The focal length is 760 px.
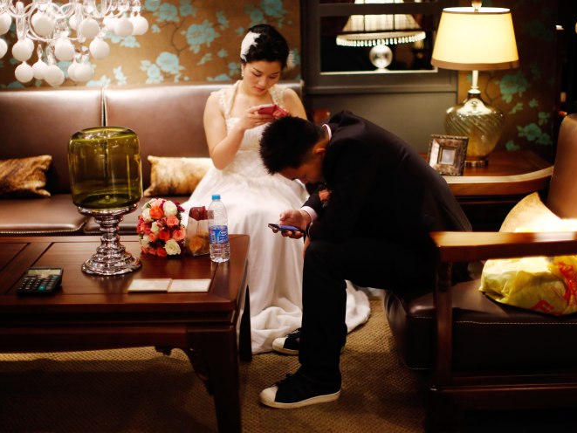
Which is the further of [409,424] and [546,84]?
[546,84]

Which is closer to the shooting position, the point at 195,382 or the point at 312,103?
the point at 195,382

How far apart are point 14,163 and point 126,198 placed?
1480 mm

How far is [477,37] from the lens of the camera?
335 centimetres

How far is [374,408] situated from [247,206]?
1.05 meters

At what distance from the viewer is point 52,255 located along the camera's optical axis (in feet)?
8.50

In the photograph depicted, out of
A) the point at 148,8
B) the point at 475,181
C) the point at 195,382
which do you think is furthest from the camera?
the point at 148,8

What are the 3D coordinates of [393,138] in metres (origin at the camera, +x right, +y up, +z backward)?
(0.34, 0.25, -2.45)

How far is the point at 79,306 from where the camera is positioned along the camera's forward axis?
7.00ft

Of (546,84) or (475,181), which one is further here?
(546,84)

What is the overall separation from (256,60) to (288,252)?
0.84 m

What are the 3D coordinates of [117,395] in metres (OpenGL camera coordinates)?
(-0.59, -0.62, -2.62)

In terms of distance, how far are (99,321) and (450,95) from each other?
2.48 m

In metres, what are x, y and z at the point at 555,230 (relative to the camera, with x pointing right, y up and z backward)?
(0.84, -0.05, -2.37)

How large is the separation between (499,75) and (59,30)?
7.36 feet

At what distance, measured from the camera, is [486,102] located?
385cm

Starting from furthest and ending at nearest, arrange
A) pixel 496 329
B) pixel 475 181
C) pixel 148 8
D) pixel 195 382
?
pixel 148 8
pixel 475 181
pixel 195 382
pixel 496 329

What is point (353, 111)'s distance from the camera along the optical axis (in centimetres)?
398

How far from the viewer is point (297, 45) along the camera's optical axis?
12.8ft

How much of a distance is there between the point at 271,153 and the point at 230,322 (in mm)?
531

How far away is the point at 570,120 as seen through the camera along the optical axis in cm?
279

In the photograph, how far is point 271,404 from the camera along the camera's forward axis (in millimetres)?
2492

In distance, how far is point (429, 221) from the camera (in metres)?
2.44
